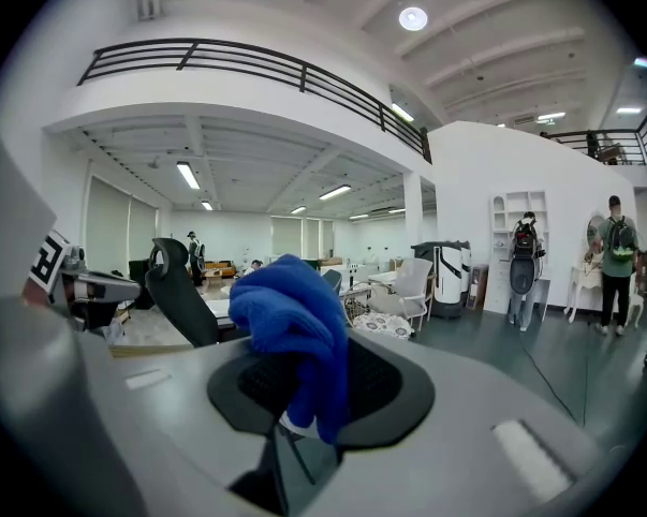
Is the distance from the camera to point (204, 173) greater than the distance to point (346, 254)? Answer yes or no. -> No
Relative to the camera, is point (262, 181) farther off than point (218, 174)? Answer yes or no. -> Yes
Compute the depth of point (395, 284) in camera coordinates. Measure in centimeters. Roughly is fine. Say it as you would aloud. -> One hundred seventy-seven centimetres
